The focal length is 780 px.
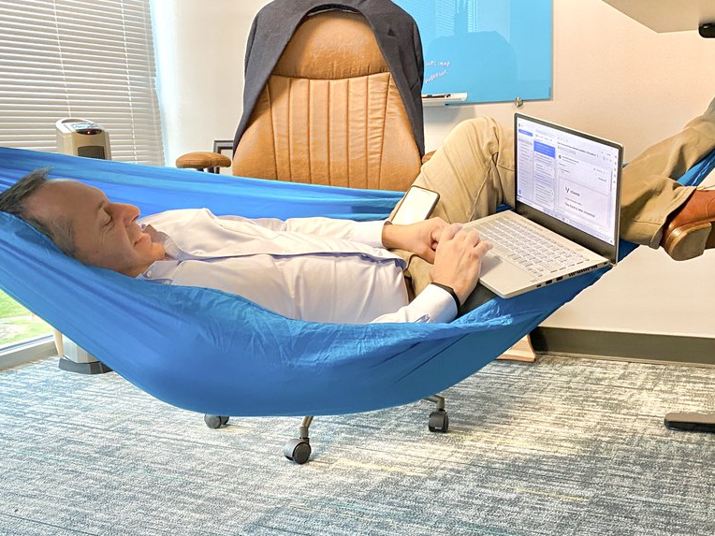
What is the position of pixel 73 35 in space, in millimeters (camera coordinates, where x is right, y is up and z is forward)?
(-1188, 978, 3301)

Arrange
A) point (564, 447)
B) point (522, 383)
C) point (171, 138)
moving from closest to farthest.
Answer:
point (564, 447)
point (522, 383)
point (171, 138)

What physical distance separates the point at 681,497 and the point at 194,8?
2832 millimetres

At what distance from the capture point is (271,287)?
4.49 ft

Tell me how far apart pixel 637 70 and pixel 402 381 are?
71.8 inches

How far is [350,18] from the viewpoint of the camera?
240 centimetres

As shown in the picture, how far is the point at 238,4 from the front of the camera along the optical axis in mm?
3366

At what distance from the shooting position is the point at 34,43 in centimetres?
315

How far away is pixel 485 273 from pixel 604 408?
1.10 metres

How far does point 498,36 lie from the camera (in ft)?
9.17

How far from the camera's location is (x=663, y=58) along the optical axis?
256cm

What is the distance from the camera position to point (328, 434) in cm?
222

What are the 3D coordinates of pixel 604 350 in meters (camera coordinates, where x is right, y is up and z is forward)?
(0.91, -0.30, 2.82)

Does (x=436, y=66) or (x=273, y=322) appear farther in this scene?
(x=436, y=66)

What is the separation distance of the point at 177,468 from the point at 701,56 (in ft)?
6.80

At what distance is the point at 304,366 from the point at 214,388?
16 centimetres

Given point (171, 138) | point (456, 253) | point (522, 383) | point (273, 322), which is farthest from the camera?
point (171, 138)

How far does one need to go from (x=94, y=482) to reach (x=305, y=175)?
1073 mm

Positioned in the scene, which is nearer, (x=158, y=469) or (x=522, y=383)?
(x=158, y=469)

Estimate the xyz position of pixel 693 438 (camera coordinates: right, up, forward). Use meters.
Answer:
(0.90, -0.46, 2.04)

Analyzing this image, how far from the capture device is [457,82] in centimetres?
290

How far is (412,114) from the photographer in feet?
7.68

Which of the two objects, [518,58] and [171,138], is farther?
[171,138]
